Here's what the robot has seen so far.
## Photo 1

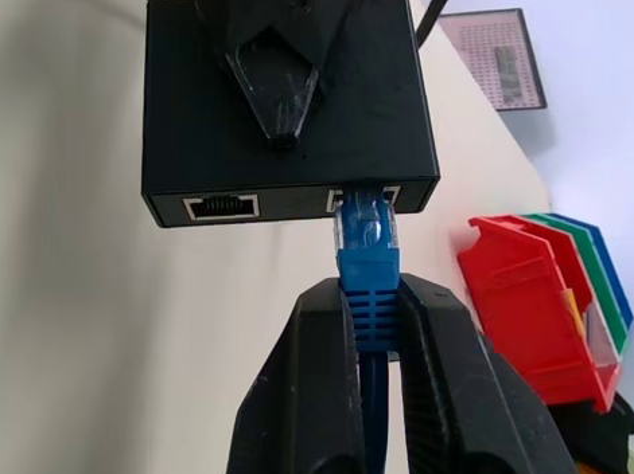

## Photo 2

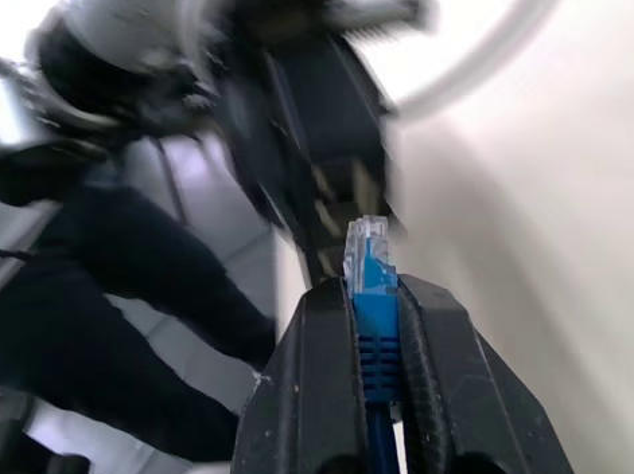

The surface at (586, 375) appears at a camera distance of 188 millimeters.
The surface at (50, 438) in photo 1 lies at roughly 160 millimeters from the camera.
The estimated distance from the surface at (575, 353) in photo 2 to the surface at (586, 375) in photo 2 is 9 millimeters.
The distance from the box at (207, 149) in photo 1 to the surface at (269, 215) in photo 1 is 20 millimeters.
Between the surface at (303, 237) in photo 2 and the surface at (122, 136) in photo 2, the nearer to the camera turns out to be the surface at (303, 237) in photo 2.
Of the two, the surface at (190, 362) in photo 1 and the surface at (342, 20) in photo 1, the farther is the surface at (190, 362) in photo 1.
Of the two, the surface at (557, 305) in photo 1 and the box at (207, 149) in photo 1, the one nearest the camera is the box at (207, 149) in photo 1.
